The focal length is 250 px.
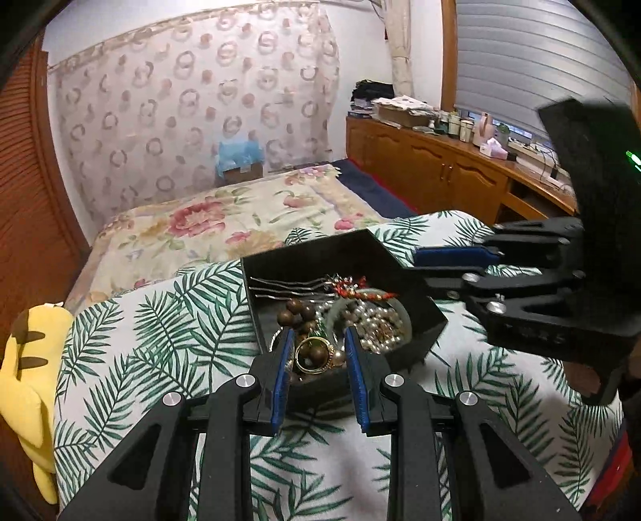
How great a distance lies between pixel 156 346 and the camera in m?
0.20

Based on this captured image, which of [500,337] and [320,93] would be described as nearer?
[500,337]

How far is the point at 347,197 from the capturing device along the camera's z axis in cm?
108.0

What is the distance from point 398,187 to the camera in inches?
65.87

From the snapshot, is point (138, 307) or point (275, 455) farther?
point (138, 307)

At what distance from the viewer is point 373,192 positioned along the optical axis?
1.11 metres

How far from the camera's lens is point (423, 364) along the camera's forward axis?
19.2 cm

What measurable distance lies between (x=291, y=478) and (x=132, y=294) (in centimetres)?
28.0

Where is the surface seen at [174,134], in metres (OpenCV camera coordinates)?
(-1.092, -1.036, 1.392)

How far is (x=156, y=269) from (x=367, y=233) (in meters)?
0.78

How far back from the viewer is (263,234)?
0.85 metres

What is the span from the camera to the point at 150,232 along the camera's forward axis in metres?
0.89

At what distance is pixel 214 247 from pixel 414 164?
4.432 ft

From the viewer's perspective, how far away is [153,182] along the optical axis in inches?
59.65

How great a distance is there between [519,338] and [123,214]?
4.807 ft

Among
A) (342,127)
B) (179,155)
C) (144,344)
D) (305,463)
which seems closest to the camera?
(305,463)

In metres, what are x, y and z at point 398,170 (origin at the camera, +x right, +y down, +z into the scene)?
(0.562, -0.736, 1.614)

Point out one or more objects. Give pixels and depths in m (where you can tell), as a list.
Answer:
- palm-leaf cloth (152, 337): 0.210 m
- black open box (405, 277)
- pearl (313, 355): 0.179 m
- yellow plush (28, 373)
